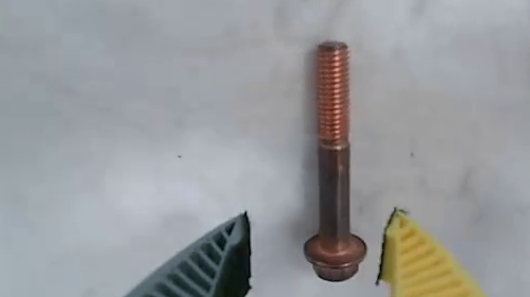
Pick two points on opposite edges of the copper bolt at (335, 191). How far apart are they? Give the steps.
Real size ~ 7.8 cm
Endpoints: (335, 42), (335, 280)
Size in the image = 280 - 42 = 238 px
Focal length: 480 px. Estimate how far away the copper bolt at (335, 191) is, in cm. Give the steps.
Depth = focal length * real size / size in the image = 480 * 7.8 / 238 = 15.7 cm
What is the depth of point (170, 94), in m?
0.15
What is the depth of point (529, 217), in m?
0.17
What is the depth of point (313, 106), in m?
0.15
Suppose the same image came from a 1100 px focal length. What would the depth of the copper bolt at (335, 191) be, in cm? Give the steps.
Depth = focal length * real size / size in the image = 1100 * 7.8 / 238 = 36.1 cm
